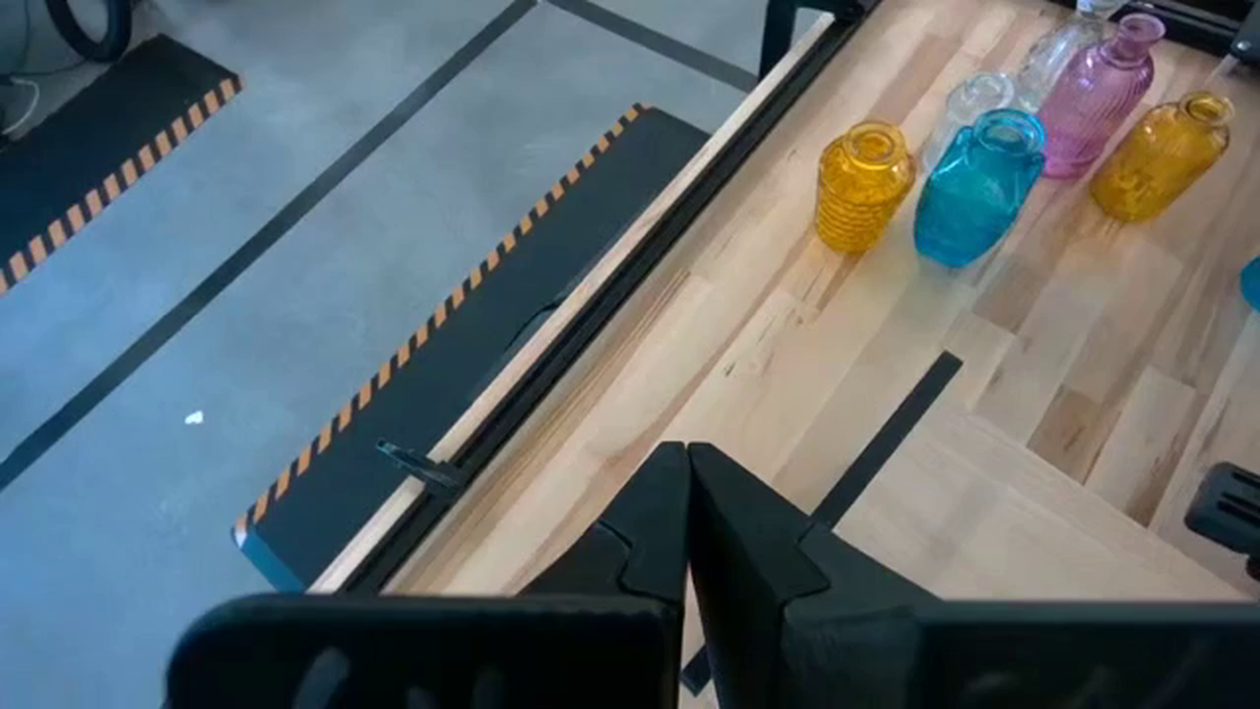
Going straight to the amber vase seen at x=863, y=166 from the tall pink vase seen at x=1109, y=75, does the wrist move toward the image's left or right side? Answer: Left
With the photo rotated by one half turn, is the amber vase seen at x=863, y=166 to the left or right of the tall pink vase seen at x=1109, y=75? Answer: Right
Once the photo is flipped top to bottom, which side of the frame holds the small teal vase seen at x=987, y=174, right or left? Answer: Right
